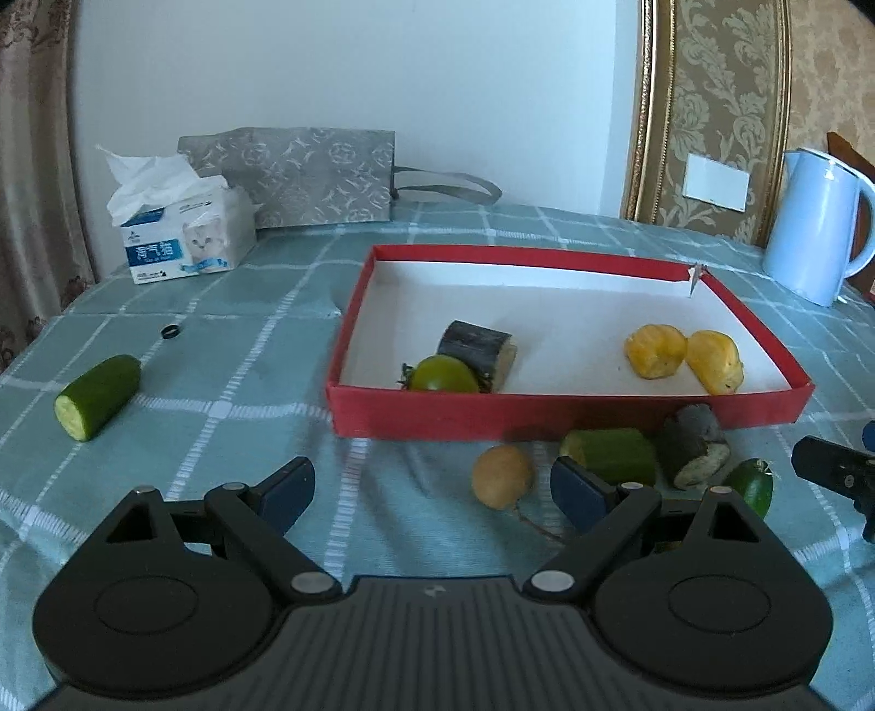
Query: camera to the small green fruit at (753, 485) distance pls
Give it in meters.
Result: Roughly 0.135 meters from the viewpoint.
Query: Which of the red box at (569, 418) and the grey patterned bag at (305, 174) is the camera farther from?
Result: The grey patterned bag lies farther out.
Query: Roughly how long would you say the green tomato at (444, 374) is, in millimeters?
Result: Probably 31 millimeters.
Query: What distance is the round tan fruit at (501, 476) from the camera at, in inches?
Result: That's 6.4 inches.
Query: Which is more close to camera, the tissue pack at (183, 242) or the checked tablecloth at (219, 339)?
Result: The checked tablecloth, by the look of it.
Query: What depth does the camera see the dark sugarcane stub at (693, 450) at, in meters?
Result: 0.164 meters from the camera.
